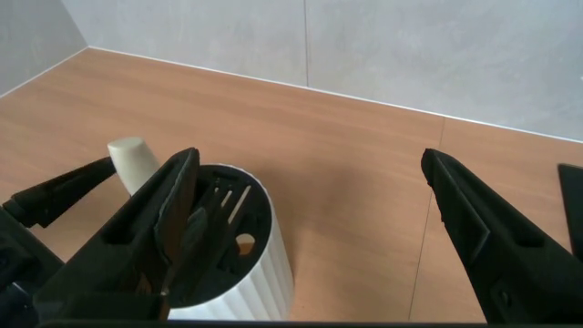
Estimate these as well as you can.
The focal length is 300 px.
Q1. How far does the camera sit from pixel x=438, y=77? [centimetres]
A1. roughly 59.3 cm

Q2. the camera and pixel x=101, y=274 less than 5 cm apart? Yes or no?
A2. no

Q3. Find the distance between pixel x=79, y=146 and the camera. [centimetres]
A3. roughly 68.6 cm

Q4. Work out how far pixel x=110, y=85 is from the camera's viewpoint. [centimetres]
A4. roughly 85.7 cm

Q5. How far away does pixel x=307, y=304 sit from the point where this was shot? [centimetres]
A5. roughly 41.1 cm

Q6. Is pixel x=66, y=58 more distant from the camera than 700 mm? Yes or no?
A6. yes

